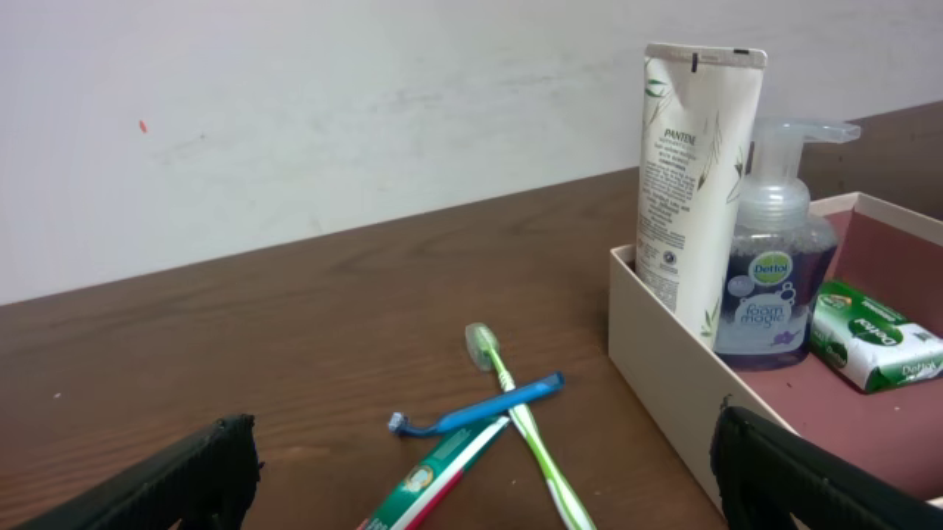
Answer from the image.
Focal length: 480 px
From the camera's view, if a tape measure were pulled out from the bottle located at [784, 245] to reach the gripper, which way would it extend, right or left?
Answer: Left
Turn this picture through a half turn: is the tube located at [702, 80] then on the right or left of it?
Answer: Left
